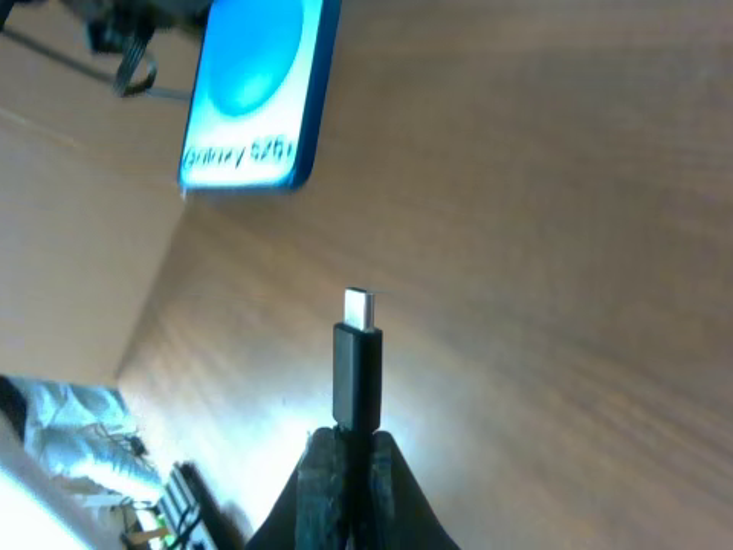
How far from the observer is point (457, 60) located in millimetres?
515

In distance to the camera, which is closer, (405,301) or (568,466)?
(568,466)

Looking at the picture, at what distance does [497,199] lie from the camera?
430 mm

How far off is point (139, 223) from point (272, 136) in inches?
31.50

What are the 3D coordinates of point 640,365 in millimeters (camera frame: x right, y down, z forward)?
(176, 58, 317)

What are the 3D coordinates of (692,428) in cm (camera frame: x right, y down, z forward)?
(19.0, 9.0, 28.9)

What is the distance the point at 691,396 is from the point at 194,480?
0.576 metres

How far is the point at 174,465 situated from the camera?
666 mm

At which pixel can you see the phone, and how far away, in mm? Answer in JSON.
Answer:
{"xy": [254, 92], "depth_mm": 187}

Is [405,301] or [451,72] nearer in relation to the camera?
[405,301]

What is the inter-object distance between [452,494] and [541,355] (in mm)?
128

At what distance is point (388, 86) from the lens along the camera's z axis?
1.920ft

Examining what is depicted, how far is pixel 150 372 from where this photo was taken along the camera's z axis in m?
0.827

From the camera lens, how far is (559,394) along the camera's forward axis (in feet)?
1.142

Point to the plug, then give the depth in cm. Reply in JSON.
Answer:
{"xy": [358, 359], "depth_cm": 9.0}

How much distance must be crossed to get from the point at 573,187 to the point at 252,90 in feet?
0.927

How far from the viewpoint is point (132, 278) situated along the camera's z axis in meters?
0.905

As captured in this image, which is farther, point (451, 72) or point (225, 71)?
point (451, 72)

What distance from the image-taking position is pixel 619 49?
0.388 metres
